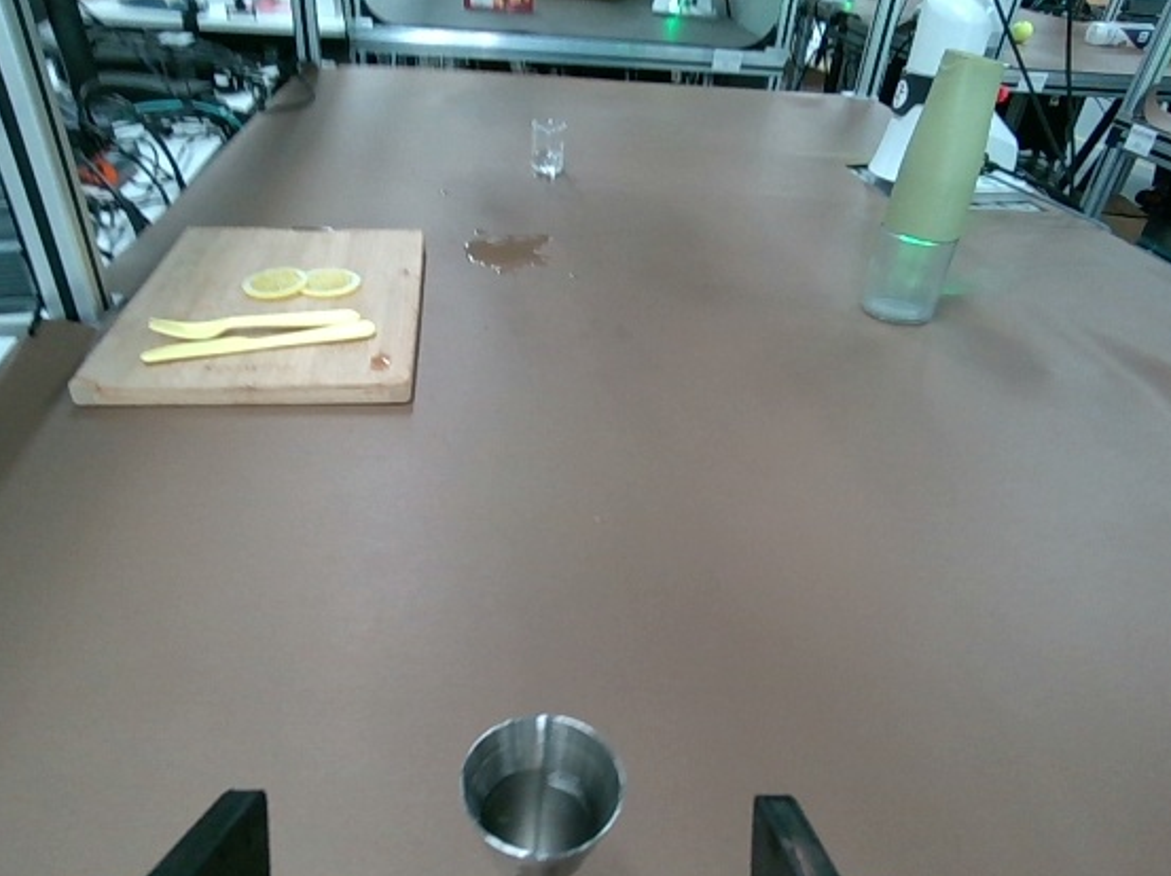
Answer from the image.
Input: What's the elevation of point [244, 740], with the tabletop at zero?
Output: Its height is 0.0 centimeters.
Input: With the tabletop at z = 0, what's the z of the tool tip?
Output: I'd estimate 17.3 centimeters.
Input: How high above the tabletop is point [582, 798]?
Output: It's 8.7 centimeters up.
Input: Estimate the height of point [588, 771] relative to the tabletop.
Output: It's 9.7 centimeters up.
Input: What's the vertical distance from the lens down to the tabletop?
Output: The camera is at 32.1 centimeters.
